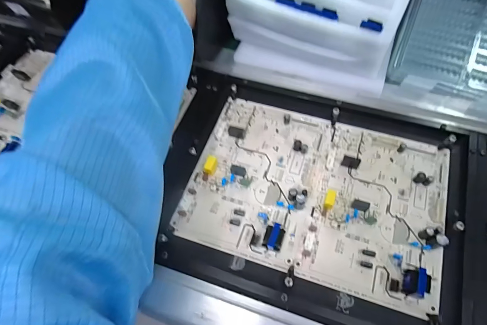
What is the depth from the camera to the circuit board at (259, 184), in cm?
33.9
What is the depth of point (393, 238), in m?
0.304
